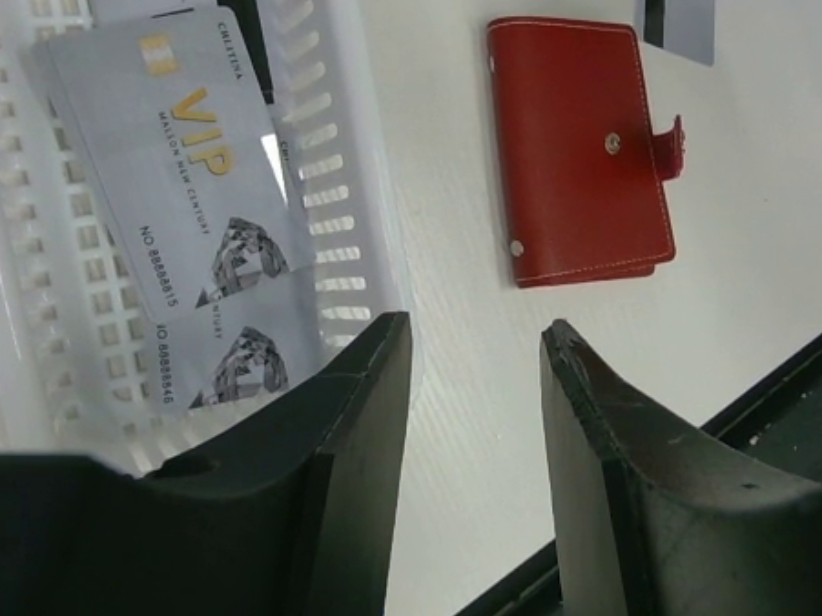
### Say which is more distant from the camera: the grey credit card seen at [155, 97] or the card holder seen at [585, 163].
the card holder

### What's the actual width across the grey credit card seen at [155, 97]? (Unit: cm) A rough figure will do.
6 centimetres

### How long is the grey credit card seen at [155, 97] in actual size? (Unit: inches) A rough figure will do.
3 inches

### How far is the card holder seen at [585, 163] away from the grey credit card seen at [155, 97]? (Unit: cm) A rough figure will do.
16 centimetres

